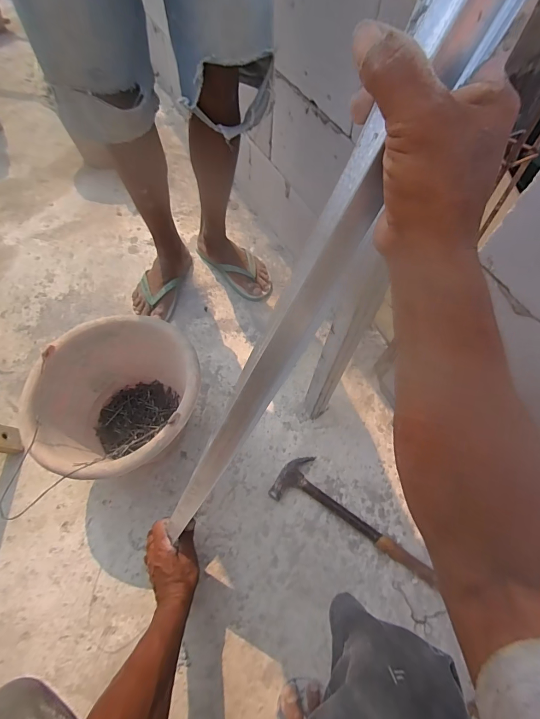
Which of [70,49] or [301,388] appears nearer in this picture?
[70,49]

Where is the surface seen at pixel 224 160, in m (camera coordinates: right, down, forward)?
(-0.100, -0.437, 0.757)

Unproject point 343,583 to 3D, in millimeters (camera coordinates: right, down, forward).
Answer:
(132, 407, 624)

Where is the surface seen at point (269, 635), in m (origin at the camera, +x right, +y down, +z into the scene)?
(0.000, 0.466, 0.581)

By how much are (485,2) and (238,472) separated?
2.286 ft

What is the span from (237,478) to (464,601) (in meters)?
0.532

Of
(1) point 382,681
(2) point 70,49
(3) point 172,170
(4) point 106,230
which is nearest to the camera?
(1) point 382,681

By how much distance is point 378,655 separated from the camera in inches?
12.11

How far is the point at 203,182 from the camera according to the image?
2.659ft

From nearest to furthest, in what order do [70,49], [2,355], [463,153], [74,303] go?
[463,153] → [70,49] → [2,355] → [74,303]

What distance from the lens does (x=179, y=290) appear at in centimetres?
93.2

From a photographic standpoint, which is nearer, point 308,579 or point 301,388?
point 308,579

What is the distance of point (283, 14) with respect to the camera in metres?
0.642

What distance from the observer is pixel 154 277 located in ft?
2.914

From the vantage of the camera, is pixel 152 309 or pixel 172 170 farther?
pixel 172 170

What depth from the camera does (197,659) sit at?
1.832 ft

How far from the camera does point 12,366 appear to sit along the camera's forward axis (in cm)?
79.9

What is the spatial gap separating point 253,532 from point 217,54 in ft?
2.652

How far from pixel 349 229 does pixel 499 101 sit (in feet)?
0.310

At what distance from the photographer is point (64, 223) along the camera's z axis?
1040mm

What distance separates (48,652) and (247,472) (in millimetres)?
423

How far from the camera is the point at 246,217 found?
1.109m

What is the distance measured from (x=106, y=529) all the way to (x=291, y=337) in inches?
23.26
